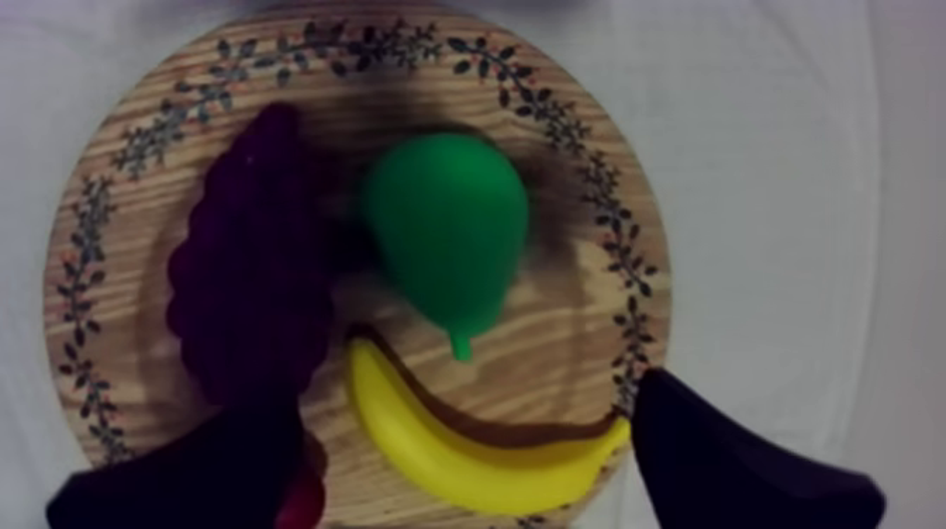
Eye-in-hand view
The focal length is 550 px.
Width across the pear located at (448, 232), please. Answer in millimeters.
Around 60 mm, I'd say.

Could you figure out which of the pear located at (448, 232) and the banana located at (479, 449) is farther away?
The banana is deeper.

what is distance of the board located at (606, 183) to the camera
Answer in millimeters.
247 mm or so.

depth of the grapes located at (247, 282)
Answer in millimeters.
The grapes located at (247, 282) sits about 177 mm away.

